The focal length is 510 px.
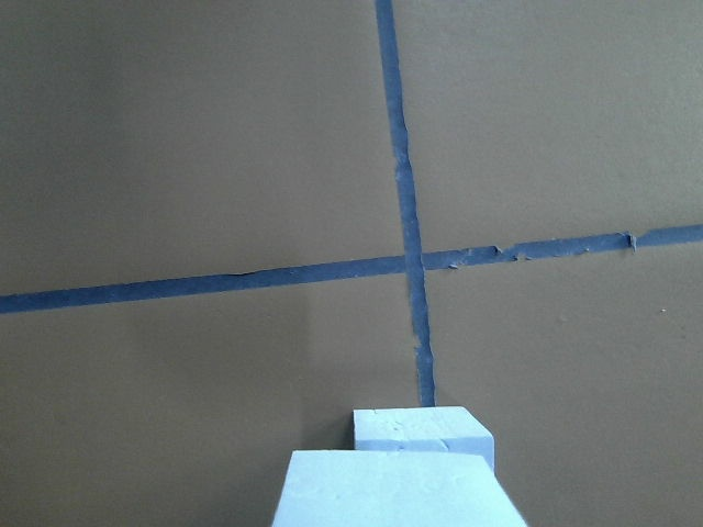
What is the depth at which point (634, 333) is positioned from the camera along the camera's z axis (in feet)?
0.97

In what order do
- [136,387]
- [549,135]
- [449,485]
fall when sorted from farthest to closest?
1. [549,135]
2. [136,387]
3. [449,485]

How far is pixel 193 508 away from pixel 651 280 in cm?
29.2

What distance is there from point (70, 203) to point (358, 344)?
18.0 centimetres

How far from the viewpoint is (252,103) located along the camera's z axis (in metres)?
0.30

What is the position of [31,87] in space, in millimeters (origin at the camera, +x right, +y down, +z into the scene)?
(-183, -103, 291)

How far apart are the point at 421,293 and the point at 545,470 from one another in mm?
122

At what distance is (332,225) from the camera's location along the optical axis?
293 millimetres

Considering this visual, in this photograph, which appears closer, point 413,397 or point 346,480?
point 346,480

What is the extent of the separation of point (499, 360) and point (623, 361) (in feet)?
0.24

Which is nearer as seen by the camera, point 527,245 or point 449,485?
point 449,485

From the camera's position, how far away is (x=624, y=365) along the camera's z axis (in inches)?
11.64

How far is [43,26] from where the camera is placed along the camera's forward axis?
294 millimetres

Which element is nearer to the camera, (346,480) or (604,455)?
(346,480)

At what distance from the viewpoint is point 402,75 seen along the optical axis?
0.30 m

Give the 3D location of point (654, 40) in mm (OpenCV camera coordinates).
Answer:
(184, -138, 310)

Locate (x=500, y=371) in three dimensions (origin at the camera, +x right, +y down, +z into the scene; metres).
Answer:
(0.085, 0.060, 0.292)

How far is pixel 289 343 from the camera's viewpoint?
0.29 meters

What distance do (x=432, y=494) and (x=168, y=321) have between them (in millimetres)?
177

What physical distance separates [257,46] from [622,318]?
0.872 feet

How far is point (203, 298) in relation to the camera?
0.29 meters

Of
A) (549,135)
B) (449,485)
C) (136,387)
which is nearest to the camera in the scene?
(449,485)

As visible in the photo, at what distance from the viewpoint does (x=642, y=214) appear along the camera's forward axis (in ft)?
0.99
